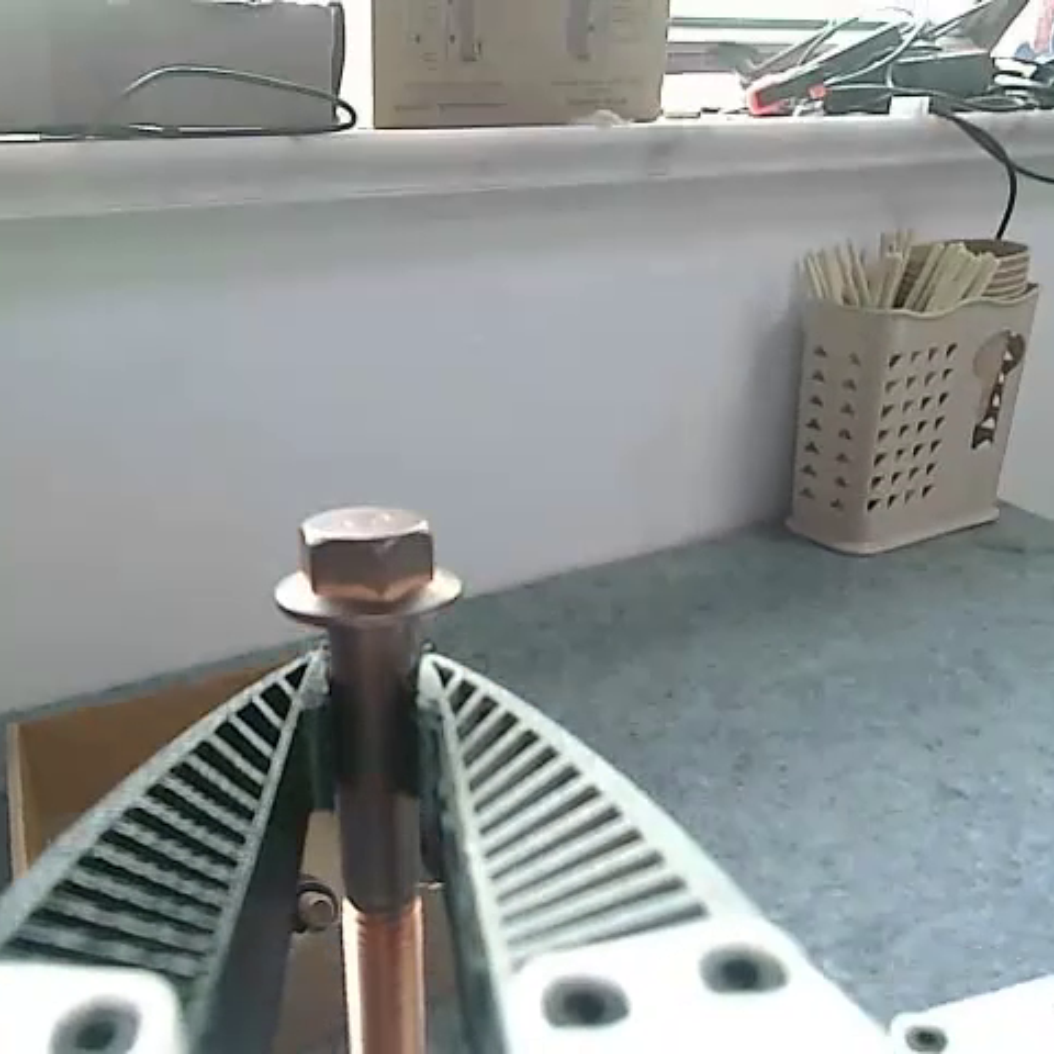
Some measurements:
### Ignore everything else; how wide is the bolt seen at (369, 558)? Answer in a sentence.
The estimated width of the bolt seen at (369, 558) is 1.6cm.

### whats closer to the camera the box seen at (457, 64) or the bolt seen at (369, 558)
Answer in a sentence.
In the depth comparison of the box seen at (457, 64) and the bolt seen at (369, 558), the closer one is the bolt.

